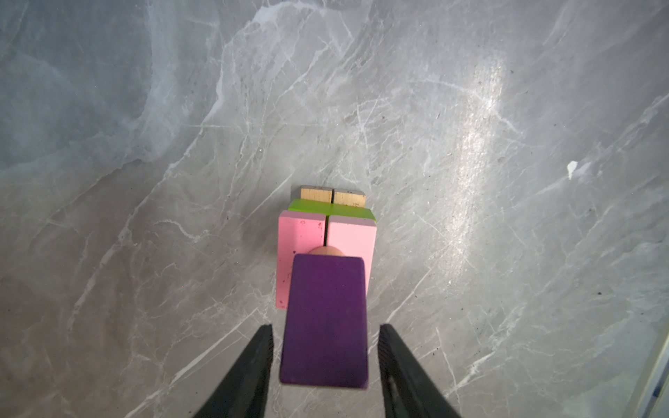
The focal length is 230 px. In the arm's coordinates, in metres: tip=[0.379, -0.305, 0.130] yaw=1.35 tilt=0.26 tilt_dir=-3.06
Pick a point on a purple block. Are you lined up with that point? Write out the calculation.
Purple block: at (326, 318)
Going straight down, the gripper lands at: (324, 340)
Offset right in the image ≈ 0.001 m
Offset up in the image ≈ 0.015 m
Image right, in the arm's axes = (cos(yaw), sin(yaw)) = (cos(1.35), sin(1.35)) = (0.219, 0.976)
Image up, in the arm's axes = (-sin(yaw), cos(yaw)) = (-0.976, 0.219)
Move = offset right * image right + offset up * image up = 0.001 * (0.219, 0.976) + 0.015 * (-0.976, 0.219) = (-0.014, 0.004) m
New position = tip + move = (0.379, -0.305) + (-0.014, 0.004) = (0.365, -0.301) m
Length of the move = sqrt((-0.014)^2 + 0.004^2) = 0.015 m
Lined up (within 0.02 m)? 0.015 < 0.02, so yes
